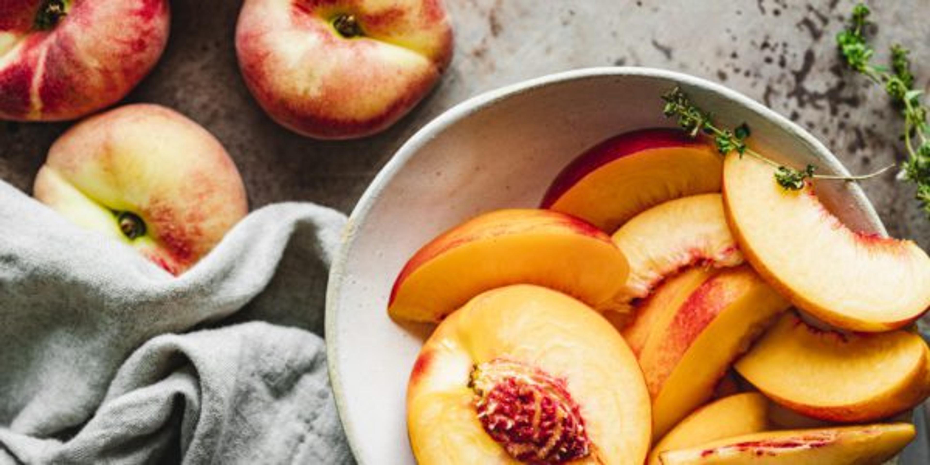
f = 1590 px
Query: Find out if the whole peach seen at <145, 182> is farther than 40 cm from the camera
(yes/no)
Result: Yes
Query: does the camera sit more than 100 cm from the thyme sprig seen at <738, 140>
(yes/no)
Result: No
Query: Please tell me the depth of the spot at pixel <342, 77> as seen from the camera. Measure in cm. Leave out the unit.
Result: 50.5
